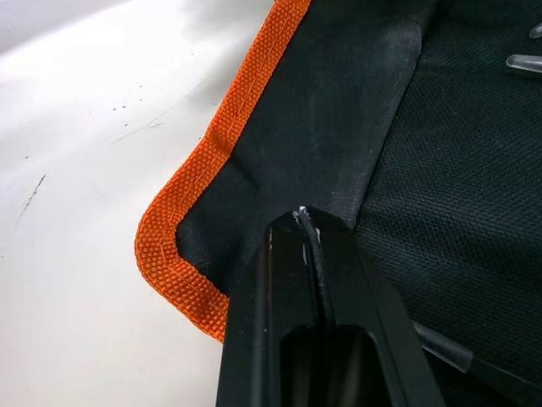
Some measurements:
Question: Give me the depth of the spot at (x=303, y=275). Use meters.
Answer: Around 0.067 m.

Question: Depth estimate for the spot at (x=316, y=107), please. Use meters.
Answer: 0.116 m from the camera.

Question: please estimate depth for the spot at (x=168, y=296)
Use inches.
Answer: It's 3.5 in away.

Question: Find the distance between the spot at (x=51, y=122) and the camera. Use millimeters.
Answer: The depth is 162 mm.

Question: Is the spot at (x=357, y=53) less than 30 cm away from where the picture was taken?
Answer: Yep.

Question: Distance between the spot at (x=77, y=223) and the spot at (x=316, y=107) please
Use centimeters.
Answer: 9.8 cm

